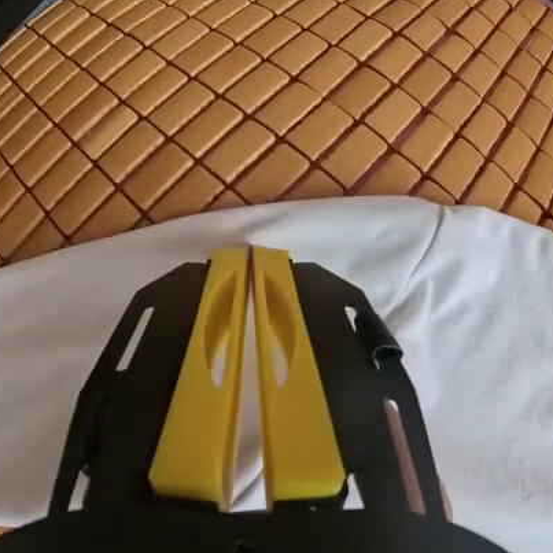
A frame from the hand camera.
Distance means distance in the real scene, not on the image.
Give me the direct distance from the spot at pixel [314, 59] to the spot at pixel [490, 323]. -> 18.9 cm.
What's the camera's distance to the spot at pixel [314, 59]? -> 22.6 cm.
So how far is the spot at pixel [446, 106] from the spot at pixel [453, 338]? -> 14.3 cm.
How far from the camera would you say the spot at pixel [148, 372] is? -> 7.6 cm.
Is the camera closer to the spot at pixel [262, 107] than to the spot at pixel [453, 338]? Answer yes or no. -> No.
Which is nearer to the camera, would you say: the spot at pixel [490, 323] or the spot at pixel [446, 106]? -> The spot at pixel [490, 323].
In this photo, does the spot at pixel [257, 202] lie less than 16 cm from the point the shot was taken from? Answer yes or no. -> No.
